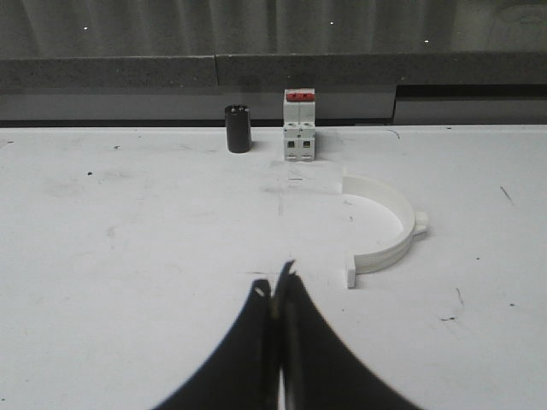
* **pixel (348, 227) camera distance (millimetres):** 386
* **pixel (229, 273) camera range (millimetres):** 342
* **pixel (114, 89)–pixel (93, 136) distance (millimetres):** 68
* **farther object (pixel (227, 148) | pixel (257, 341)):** pixel (227, 148)
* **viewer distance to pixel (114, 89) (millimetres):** 555
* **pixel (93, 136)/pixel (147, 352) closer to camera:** pixel (147, 352)
